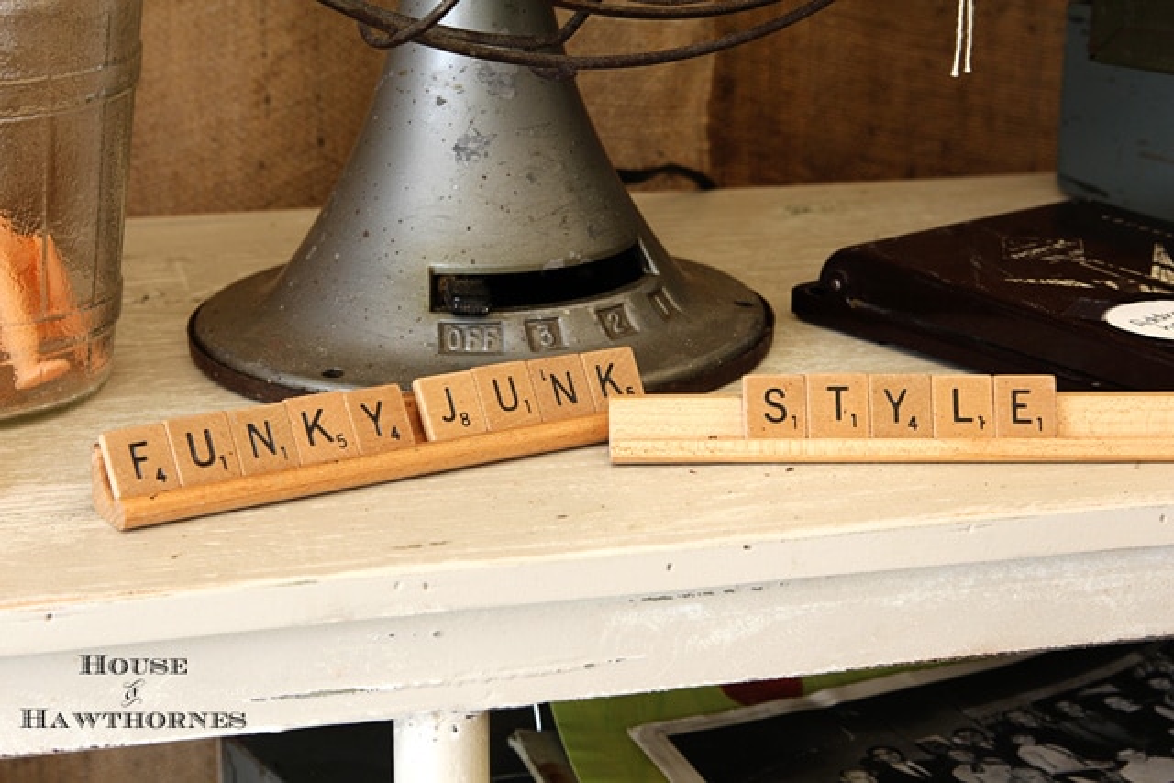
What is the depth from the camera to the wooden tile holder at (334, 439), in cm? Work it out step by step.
Edge pixels: (94, 484), (643, 383)
True size across the view ≈ 15.9 cm
Apparent size = sqrt((643 - 94)^2 + (484 - 383)^2) = 558 px
Focal length ≈ 2980 px
Depth = focal length * true size / apparent size = 2980 * 15.9 / 558 = 84.9 cm
